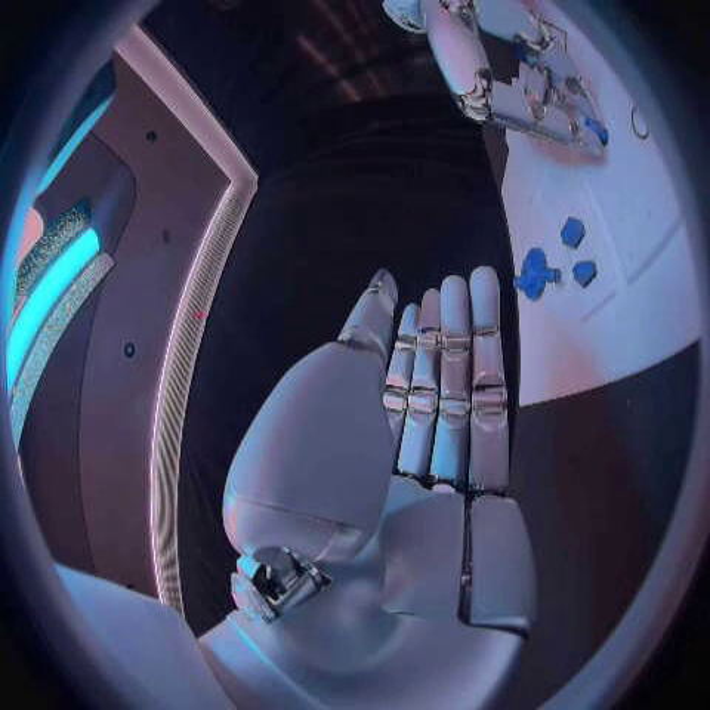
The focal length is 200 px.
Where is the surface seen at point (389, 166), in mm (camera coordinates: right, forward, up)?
(162, 806, 732)

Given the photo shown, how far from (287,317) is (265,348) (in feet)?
0.481

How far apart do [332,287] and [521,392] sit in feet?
2.186

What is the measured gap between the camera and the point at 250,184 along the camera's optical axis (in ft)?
4.174

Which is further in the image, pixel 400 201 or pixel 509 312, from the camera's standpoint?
pixel 400 201

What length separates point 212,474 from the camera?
2.556 ft

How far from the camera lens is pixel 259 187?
1.309 metres

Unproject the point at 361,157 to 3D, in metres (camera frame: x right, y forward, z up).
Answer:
(0.029, 0.907, 0.871)

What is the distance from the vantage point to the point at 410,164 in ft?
2.489

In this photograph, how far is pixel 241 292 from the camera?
3.233 ft

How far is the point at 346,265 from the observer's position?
0.750 m

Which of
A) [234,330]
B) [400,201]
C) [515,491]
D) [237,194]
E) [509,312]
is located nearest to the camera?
[515,491]

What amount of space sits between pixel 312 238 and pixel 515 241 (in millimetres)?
820

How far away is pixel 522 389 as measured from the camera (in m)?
0.238

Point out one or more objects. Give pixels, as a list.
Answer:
- board [620, 296]

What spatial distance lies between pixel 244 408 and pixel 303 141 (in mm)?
1435

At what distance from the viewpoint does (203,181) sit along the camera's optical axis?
951mm

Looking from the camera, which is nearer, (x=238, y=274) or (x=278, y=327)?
(x=278, y=327)
